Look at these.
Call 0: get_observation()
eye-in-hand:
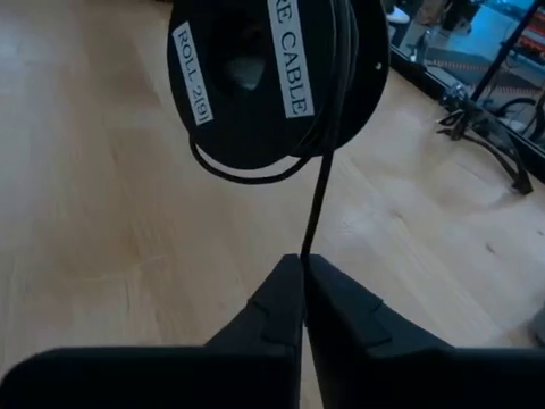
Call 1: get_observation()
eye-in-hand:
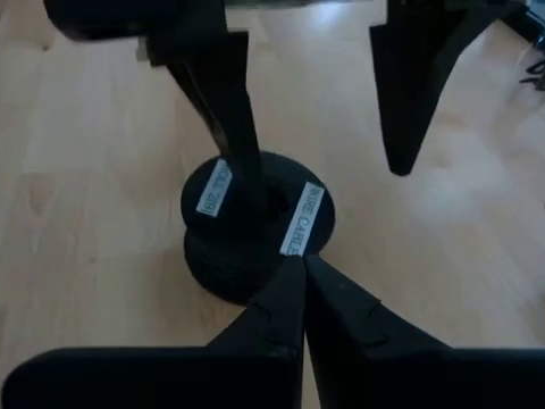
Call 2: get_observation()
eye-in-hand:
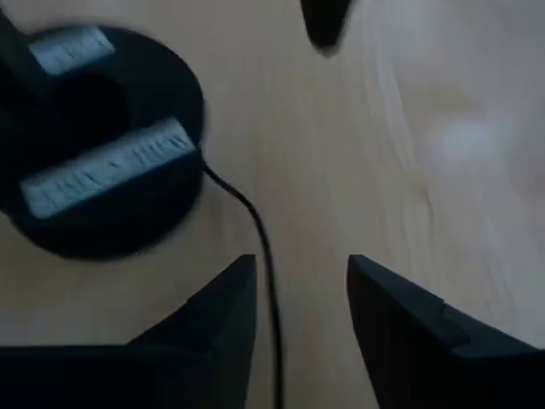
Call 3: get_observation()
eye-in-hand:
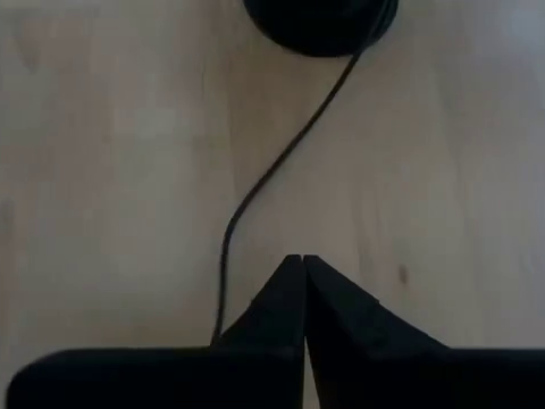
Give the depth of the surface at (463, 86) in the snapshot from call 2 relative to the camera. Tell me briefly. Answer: Estimated at 7.3in.
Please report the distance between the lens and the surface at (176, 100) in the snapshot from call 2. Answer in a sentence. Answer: The surface at (176, 100) in the snapshot from call 2 sits about 4.4in away.
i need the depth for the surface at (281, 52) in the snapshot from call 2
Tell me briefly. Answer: Around 6.8in.
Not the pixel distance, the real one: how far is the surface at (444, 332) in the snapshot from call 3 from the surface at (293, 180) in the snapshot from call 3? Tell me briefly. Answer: Approximately 2.9in.
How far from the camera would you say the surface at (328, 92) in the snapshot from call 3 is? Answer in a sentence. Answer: The camera is 5.7in from the surface at (328, 92) in the snapshot from call 3.
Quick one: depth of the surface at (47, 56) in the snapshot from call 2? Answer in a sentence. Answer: It's about 4.0in away.
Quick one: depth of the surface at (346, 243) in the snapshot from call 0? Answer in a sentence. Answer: The depth is 8.7in.
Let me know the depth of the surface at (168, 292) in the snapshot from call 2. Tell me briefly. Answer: Roughly 4.6in from the viewpoint.
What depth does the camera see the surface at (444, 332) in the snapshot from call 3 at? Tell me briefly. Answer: 5.0in.
